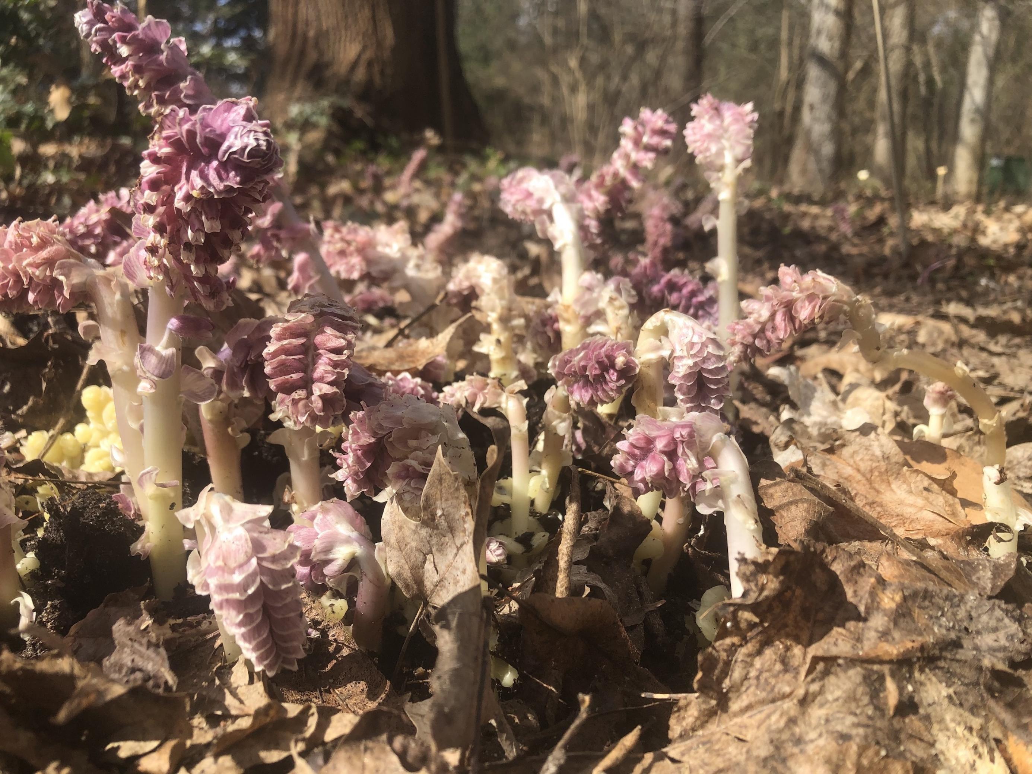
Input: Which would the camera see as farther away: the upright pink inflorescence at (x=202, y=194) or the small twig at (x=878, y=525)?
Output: the small twig
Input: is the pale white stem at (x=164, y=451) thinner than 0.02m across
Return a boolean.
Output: true
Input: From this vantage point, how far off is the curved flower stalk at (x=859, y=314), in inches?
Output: 10.9in
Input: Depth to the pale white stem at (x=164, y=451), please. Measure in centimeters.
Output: 25.9cm
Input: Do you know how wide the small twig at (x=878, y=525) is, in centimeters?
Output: 0.2cm
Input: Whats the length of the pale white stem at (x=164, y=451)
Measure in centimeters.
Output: 8.6cm
